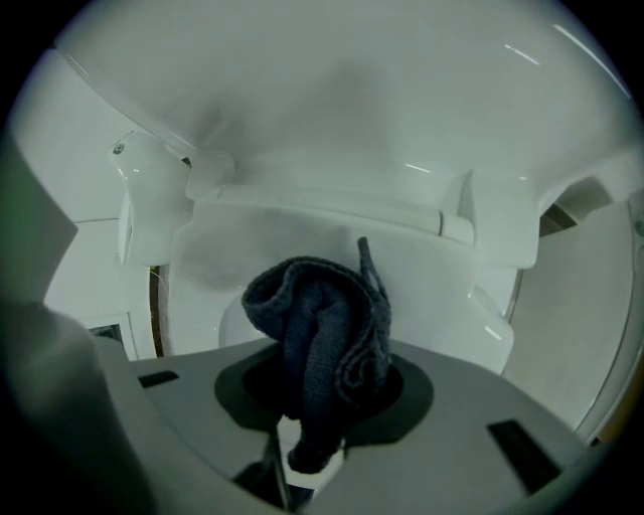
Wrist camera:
Input: How much distance separates the camera from the spot at x=261, y=254?
(A) 43.4 centimetres
(B) 12.6 centimetres
(C) 23.4 centimetres
Output: B
Input: What's the z-distance of the spot at x=202, y=203 from the camera?
(A) 8.0 centimetres
(B) 12.8 centimetres
Output: B
Input: what is distance of the spot at x=233, y=219 to the camera
(A) 11.7 centimetres
(B) 24.7 centimetres
Output: A
Input: At what distance from the camera does the spot at x=297, y=292 appear?
(A) 35.8 centimetres
(B) 12.9 centimetres
(C) 7.8 centimetres
(D) 21.5 centimetres
Output: C
Input: what is distance between the spot at x=202, y=203 and the spot at x=295, y=313
(A) 7.5 centimetres
(B) 15.1 centimetres
(C) 10.6 centimetres
(D) 5.3 centimetres
Output: B
Input: I'm trying to figure out if the spot at x=198, y=164 or the spot at x=271, y=345 is closer to the camera. Which?
(A) the spot at x=198, y=164
(B) the spot at x=271, y=345
Output: B
Input: Can you tell how far the spot at x=295, y=313 is from the camera?
(A) 2.1 centimetres
(B) 4.0 centimetres
(C) 7.4 centimetres
(D) 14.0 centimetres
Output: C
